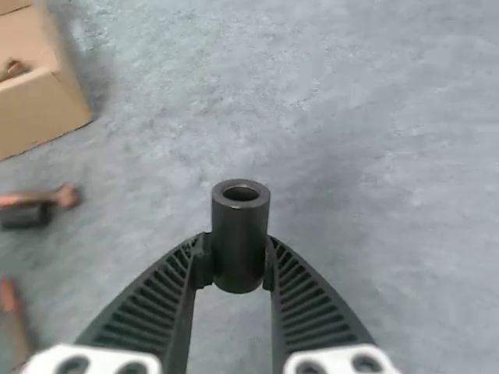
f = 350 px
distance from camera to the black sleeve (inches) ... 5
